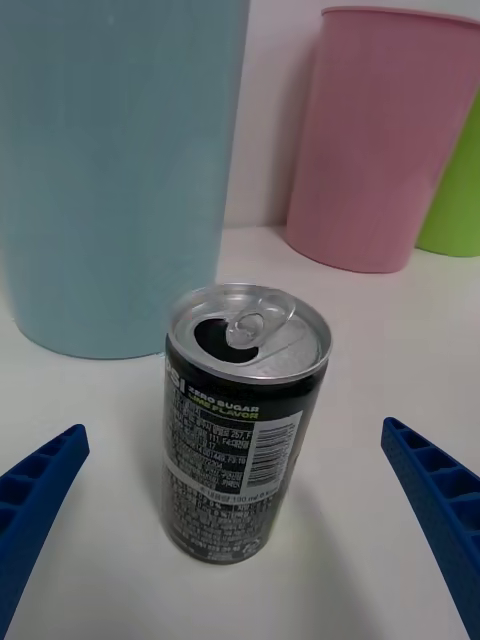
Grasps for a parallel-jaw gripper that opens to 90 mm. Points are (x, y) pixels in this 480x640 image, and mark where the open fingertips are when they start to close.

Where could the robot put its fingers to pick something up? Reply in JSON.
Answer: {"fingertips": [[136, 375], [345, 406]]}

